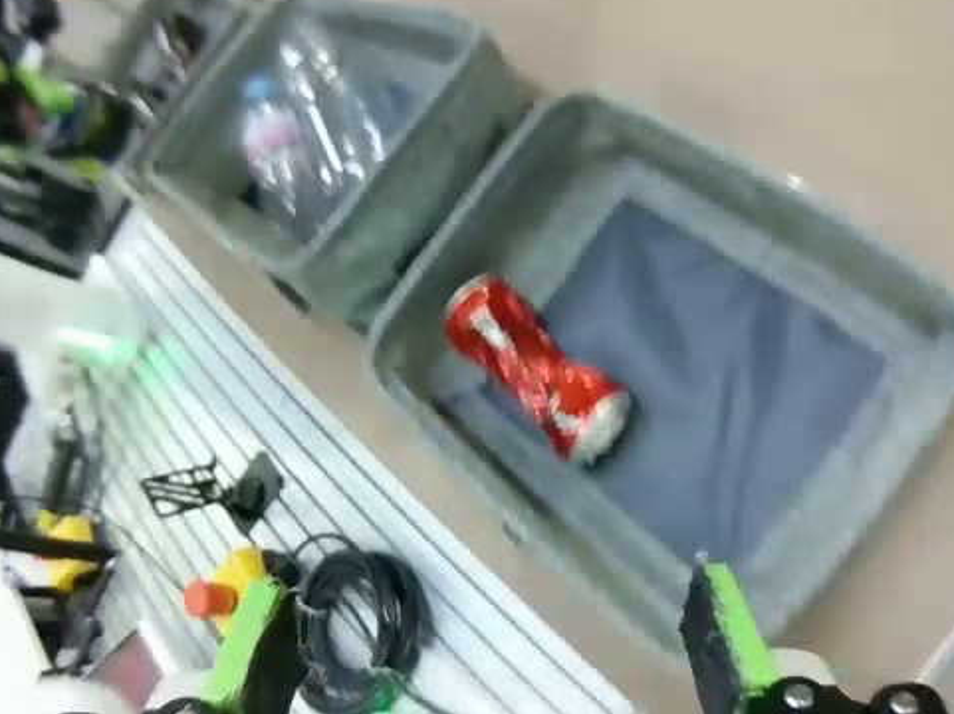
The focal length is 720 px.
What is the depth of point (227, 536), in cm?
77.0
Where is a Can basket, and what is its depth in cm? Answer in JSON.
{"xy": [867, 334], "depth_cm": 35.7}
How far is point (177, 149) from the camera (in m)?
0.599
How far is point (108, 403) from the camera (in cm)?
94.8
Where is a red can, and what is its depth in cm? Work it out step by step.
Location: (534, 373)
Edge pixels: (458, 289), (612, 443)
Size in the image = √((612 − 458)² + (443 − 289)²) = 218 px
True size ≈ 12.8 cm
Depth = focal length × true size ÷ size in the image = 720 × 12.8 ÷ 218 = 42.3 cm
